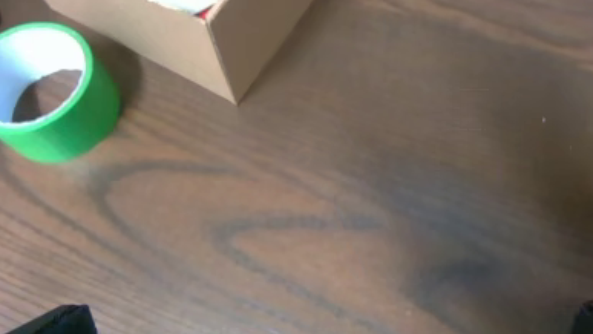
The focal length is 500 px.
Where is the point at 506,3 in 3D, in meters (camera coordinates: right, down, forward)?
(0.178, -0.138, 0.406)

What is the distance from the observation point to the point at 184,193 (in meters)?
0.359

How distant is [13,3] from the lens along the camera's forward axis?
0.436m

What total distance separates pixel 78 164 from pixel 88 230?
0.052m

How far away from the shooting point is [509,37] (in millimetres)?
393

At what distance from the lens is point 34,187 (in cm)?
36.8

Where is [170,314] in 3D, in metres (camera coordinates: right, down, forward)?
(-0.080, 0.095, 0.326)

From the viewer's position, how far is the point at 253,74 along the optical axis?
0.383 meters

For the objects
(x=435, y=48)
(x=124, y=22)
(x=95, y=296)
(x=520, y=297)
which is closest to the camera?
(x=520, y=297)

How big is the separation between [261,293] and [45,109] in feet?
0.724

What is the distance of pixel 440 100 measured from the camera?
37.4 cm

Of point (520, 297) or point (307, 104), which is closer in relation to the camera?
point (520, 297)

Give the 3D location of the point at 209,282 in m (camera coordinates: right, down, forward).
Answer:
(-0.057, 0.076, 0.333)

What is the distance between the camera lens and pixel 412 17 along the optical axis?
1.332ft

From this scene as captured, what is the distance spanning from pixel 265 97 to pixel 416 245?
0.158 m

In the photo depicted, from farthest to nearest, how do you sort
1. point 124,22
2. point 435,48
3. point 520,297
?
point 435,48, point 124,22, point 520,297

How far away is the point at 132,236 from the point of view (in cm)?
34.9

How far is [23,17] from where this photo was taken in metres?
0.429

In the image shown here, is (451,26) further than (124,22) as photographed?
Yes

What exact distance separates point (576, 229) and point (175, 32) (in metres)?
0.300

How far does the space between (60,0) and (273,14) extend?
175 mm

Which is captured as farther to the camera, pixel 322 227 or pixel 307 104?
pixel 307 104

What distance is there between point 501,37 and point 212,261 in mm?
285
